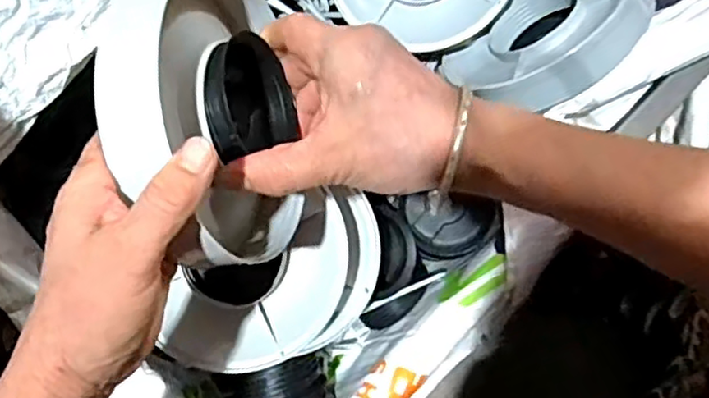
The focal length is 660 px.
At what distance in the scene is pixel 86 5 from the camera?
1.355ft

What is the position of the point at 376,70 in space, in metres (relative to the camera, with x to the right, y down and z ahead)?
(0.009, -0.059, 0.299)

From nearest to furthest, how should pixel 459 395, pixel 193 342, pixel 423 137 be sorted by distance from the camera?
pixel 423 137, pixel 193 342, pixel 459 395

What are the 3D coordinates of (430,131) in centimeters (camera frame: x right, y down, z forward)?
(3.1, -3.0, 29.5)

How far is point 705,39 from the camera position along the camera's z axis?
540 millimetres

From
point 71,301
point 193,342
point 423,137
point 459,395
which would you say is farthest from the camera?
point 459,395

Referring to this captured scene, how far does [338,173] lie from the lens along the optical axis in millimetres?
301

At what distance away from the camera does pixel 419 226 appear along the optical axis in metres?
0.595

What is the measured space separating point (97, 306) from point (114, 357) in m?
0.024

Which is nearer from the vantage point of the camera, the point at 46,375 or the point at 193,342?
the point at 46,375

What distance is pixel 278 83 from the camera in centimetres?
35.9

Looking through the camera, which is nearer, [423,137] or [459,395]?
[423,137]

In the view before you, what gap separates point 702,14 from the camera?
54.5cm

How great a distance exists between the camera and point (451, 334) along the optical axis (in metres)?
0.515

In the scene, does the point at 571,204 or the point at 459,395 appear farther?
the point at 459,395

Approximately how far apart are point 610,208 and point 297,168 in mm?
132

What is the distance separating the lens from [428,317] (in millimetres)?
524

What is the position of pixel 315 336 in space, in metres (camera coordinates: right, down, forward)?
(-0.028, 0.092, 0.457)

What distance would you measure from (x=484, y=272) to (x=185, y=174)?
32.3cm

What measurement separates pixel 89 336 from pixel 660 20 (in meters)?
0.513

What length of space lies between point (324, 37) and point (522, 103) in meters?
0.239

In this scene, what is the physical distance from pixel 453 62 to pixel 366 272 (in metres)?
0.205

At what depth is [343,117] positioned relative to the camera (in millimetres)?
298
